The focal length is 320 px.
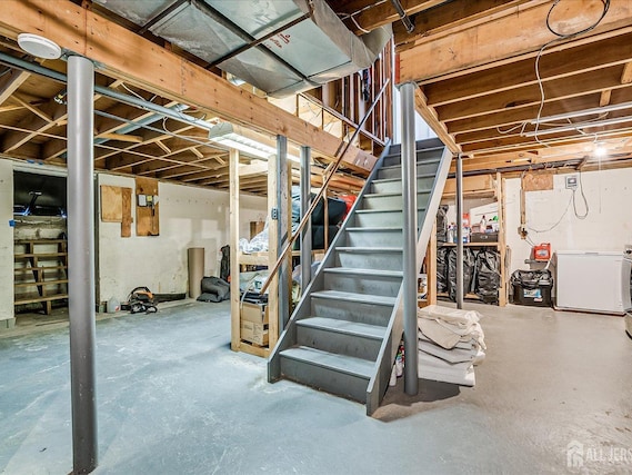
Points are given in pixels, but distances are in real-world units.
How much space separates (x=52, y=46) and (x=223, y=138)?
5.00ft

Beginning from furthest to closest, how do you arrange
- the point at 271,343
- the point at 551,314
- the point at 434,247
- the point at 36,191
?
the point at 36,191 > the point at 551,314 > the point at 434,247 > the point at 271,343

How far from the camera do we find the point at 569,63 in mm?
2523

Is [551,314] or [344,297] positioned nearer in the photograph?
[344,297]

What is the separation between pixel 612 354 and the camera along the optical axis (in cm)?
315

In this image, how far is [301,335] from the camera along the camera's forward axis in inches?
116

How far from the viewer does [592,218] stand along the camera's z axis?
17.5ft

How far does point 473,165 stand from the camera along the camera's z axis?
18.3 ft

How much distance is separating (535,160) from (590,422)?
174 inches

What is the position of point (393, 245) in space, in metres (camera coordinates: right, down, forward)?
(0.83, 0.08, 3.34)

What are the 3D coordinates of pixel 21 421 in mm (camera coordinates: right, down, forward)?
(-1989, 1242, 2252)

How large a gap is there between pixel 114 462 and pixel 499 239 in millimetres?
5811

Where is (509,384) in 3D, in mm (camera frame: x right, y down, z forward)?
(1605, 1214, 2584)

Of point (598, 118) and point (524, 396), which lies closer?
point (524, 396)

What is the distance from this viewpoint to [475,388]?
254 centimetres

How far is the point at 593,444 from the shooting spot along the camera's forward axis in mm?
1802

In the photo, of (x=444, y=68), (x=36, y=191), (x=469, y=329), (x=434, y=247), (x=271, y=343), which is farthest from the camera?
(x=36, y=191)

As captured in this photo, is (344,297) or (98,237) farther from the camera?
(98,237)

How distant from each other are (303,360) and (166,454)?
3.66 feet

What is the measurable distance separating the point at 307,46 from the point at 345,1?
1.82ft

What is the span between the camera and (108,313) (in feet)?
18.5

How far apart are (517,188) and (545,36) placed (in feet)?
15.4

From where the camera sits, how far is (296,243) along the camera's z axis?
4.02 metres
